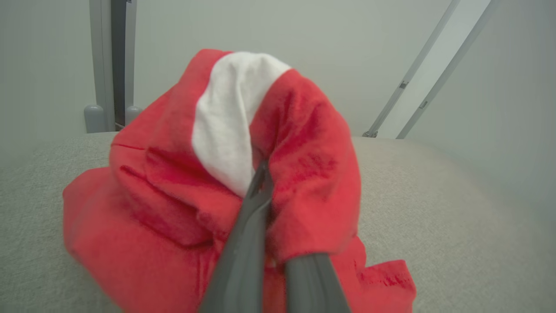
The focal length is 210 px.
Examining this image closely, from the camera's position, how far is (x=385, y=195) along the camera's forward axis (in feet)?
0.986

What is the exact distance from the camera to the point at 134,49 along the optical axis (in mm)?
444

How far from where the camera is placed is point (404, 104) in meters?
1.021

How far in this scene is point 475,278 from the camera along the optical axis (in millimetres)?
221

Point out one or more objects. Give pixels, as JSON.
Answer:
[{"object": "clothing", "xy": [313, 173]}]

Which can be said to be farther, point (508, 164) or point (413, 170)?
point (508, 164)

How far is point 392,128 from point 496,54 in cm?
47.8

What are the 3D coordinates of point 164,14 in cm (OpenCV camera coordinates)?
(-23.4, -29.3, 43.3)

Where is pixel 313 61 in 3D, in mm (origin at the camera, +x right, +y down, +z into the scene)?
(123, -304, 691)

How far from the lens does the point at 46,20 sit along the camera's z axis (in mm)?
346

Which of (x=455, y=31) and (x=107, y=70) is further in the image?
(x=455, y=31)

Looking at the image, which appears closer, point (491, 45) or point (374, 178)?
point (374, 178)

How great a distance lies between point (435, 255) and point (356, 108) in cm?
81.9

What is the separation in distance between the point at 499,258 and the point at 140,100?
73.4 cm

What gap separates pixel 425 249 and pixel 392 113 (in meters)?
0.994

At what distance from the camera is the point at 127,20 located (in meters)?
0.409

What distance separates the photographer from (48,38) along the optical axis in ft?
1.189

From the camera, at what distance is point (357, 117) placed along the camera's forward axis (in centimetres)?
100.4
